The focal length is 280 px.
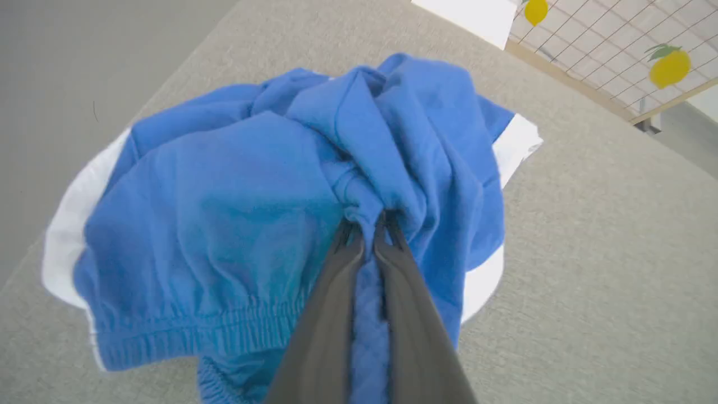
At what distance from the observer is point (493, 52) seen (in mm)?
278

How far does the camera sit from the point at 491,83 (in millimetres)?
255

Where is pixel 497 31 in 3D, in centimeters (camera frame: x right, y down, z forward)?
(31.1, -36.1, 60.5)

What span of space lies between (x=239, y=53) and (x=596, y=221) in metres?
0.320

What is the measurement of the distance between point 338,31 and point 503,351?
29.2cm

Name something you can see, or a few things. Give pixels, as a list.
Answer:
- elastic waistband (225,331)

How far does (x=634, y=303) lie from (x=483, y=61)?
24.2cm

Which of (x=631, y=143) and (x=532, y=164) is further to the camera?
(x=631, y=143)

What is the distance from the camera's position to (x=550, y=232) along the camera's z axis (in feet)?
0.673

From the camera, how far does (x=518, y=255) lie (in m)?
0.193

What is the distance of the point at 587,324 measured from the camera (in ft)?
0.607

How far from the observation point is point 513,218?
0.666 ft

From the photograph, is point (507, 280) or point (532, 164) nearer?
point (507, 280)

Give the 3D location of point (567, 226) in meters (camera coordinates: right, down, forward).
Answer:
(0.163, 0.028, 0.210)

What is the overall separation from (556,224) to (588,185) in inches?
2.30

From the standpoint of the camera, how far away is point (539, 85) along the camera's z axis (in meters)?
0.268

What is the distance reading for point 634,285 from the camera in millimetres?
203

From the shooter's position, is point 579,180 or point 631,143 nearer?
point 579,180
